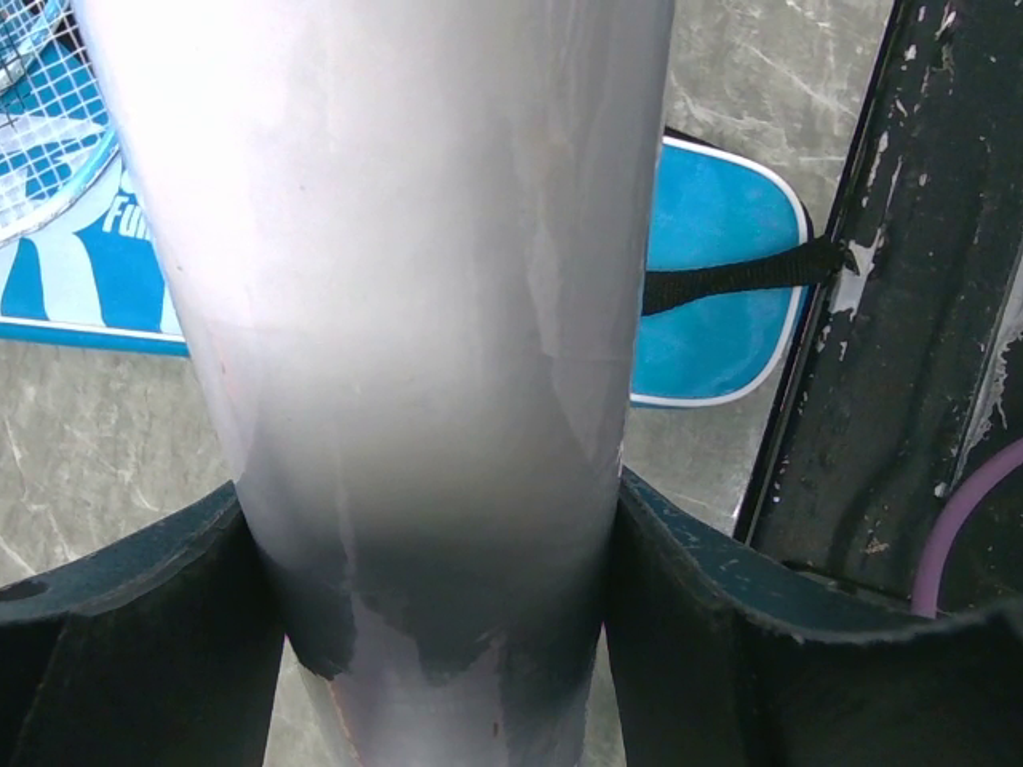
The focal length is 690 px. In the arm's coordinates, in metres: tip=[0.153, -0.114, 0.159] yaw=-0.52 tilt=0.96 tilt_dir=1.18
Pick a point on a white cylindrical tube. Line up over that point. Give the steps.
White cylindrical tube: pixel (390, 151)
Spot straight below the gripper: (452, 468)
Error right in the picture ≈ 0.016 m (as if seen from straight overhead; perspective puts the point's pixel left of the landing spot)
Error up in the picture ≈ 0.031 m
Picture right, in the arm's axes = (cos(yaw), sin(yaw)) = (cos(-0.52), sin(-0.52)) = (0.868, -0.497)
Picture up, in the arm's axes = (-sin(yaw), cos(yaw)) = (0.497, 0.868)
Move = error right * picture right + error up * picture up = 0.016 * (0.868, -0.497) + 0.031 * (0.497, 0.868) = (0.029, 0.019) m
Target = tip + move = (0.153, -0.114) + (0.029, 0.019) = (0.182, -0.095) m
Length of the move = sqrt(0.029^2 + 0.019^2) = 0.035 m
Already lined up (within 0.02 m)? 0.035 >= 0.02, so no
